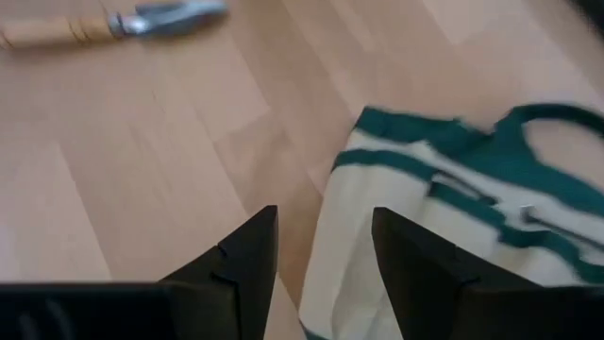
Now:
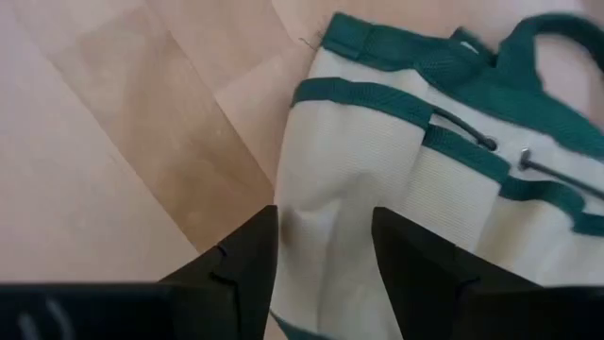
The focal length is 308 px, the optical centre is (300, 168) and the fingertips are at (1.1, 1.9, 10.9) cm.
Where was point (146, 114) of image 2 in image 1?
[263, 183]
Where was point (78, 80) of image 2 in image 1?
[226, 159]
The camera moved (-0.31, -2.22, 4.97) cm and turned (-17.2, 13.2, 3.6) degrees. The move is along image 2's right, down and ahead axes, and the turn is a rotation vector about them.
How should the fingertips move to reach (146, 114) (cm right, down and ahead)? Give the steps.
Same point in image 1: (263, 183)
Lens distortion: small
Corrected for the turn = (263, 183) rotated by (17.2, -13.2, -3.6) degrees = (183, 92)
Shift in x = 183 - 146 = 37 px
Pixels from centre = 183 - 300 = -117 px
Depth = (focal length * move right - pixels from centre * move ahead) / shift = (308 * (-0.31) - (-117) * 4.97) / 37 = (-95.48 - (-581.49)) / 37 = 486.01 / 37 = 13.1 cm
Right of the camera = (x - centre x) * depth / focal length = (146 - 300) * 13.1 / 308 = -6.5 cm
Down from the camera = (y - centre y) * depth / focal length = (114 - 168) * 13.1 / 308 = -2.3 cm
Offset = (right, down, depth) - fingertips = (-6.5, -2.3, 13.1) - (1.1, 1.9, 10.9) = (-7.6, -4.2, 2.2) cm
Between the fingers? no
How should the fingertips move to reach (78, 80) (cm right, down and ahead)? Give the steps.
Same point in image 1: (226, 159)
Lens distortion: small
Corrected for the turn = (226, 159) rotated by (17.2, -13.2, -3.6) degrees = (134, 65)
Shift in x = 134 - 78 = 56 px
Pixels from centre = 134 - 300 = -166 px
Depth = (focal length * move right - pixels from centre * move ahead) / shift = (308 * (-0.31) - (-166) * 4.97) / 56 = (-95.48 - (-825.02)) / 56 = 729.54 / 56 = 13.0 cm
Right of the camera = (x - centre x) * depth / focal length = (78 - 300) * 13.0 / 308 = -9.4 cm
Down from the camera = (y - centre y) * depth / focal length = (80 - 168) * 13.0 / 308 = -3.7 cm
Offset = (right, down, depth) - fingertips = (-9.4, -3.7, 13.0) - (1.1, 1.9, 10.9) = (-10.5, -5.6, 2.1) cm
Between the fingers? no
